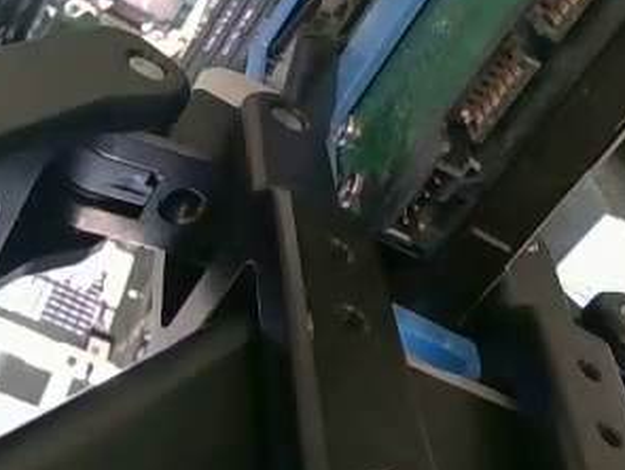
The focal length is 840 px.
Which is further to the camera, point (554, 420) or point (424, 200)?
point (424, 200)

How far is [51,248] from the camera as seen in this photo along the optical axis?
0.338 feet

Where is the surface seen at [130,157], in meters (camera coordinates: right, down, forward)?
(-0.022, -0.010, 0.103)

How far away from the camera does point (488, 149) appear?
10.9cm

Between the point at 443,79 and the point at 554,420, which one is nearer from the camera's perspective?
the point at 554,420

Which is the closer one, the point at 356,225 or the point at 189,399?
the point at 189,399

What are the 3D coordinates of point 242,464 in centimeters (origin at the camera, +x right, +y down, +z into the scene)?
(-0.6, 2.0, 7.5)

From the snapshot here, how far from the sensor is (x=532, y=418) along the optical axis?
95 millimetres

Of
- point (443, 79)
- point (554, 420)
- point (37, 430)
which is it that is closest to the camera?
point (37, 430)

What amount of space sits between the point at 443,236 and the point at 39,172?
5.3 cm

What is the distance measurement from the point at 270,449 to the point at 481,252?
0.163 ft

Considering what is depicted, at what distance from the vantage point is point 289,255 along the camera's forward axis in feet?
0.291

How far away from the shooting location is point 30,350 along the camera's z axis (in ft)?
1.470

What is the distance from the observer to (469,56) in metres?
0.110

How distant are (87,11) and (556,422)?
1.531 feet

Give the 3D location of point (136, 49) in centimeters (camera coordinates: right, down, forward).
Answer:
(-2.3, -2.4, 10.9)

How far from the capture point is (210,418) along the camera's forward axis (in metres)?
0.078

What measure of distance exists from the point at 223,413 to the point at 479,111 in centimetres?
5.3

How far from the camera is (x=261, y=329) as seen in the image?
8.8 centimetres

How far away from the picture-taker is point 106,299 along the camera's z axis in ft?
2.093

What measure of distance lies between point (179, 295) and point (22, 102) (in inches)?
1.31

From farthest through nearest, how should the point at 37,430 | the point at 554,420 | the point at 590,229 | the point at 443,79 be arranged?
1. the point at 590,229
2. the point at 443,79
3. the point at 554,420
4. the point at 37,430
